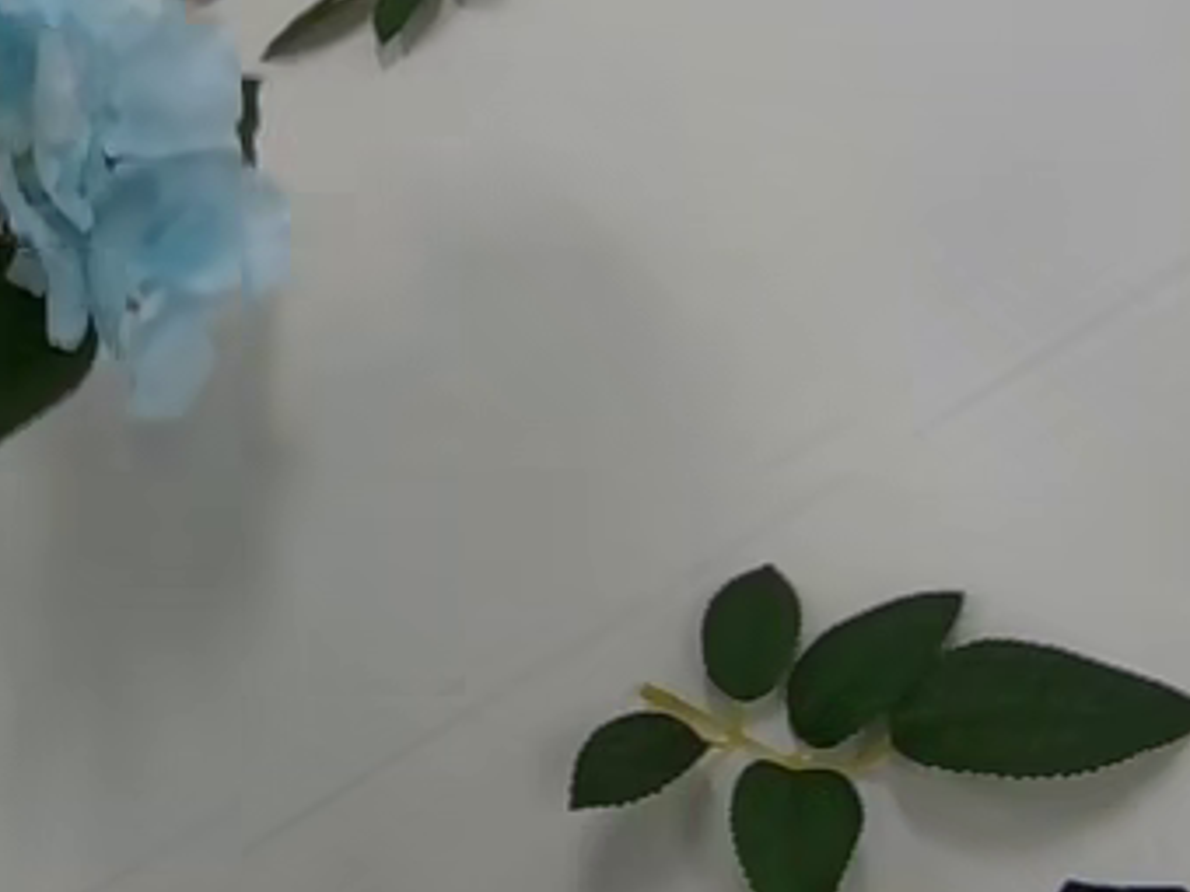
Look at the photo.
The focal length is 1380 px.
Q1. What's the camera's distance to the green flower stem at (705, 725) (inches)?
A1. 15.3

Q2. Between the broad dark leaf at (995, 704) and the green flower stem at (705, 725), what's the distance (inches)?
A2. 3.1

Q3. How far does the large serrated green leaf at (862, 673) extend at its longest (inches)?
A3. 2.1

